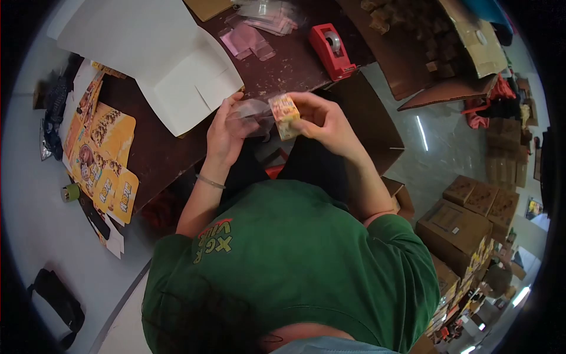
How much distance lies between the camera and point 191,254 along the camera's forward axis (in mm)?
232

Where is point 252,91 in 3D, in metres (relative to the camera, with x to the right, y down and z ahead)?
(-0.066, -0.202, 0.414)

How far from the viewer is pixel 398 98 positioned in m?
0.430

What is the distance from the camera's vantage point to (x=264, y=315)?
0.140 m

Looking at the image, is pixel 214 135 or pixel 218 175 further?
pixel 218 175

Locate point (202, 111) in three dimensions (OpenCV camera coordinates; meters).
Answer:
(-0.185, -0.148, 0.393)

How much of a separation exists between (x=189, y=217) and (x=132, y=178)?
0.285 meters

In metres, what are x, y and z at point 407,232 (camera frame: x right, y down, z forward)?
(0.227, 0.104, 0.248)

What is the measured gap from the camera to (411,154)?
105.0 cm

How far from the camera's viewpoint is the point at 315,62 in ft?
1.358

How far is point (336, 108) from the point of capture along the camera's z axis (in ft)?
0.843

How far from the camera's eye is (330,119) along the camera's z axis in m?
0.255

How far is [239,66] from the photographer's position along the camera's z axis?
1.316 ft

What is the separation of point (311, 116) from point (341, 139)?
0.071m

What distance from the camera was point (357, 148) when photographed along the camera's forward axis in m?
0.277

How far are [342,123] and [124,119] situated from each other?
0.577 metres

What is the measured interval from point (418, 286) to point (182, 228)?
42.6cm

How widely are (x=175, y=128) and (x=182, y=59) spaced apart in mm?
202

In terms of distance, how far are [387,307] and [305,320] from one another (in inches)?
3.77
